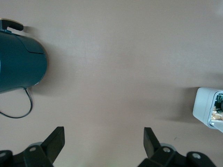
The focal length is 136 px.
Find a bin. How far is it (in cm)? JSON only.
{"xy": [204, 107], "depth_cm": 54.2}
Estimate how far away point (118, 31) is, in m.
0.590
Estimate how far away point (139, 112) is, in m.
0.642
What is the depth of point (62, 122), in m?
0.666
